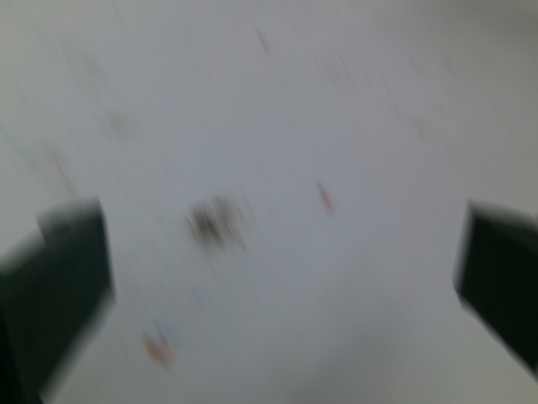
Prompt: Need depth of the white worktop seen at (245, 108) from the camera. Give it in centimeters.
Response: 20.8

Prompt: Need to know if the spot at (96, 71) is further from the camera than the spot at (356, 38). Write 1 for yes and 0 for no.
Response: 0

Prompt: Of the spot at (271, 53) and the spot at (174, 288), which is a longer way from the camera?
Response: spot at (271, 53)

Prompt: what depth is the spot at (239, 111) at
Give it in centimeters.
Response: 20.5

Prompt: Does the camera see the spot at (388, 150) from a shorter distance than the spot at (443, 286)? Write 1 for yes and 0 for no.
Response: 0

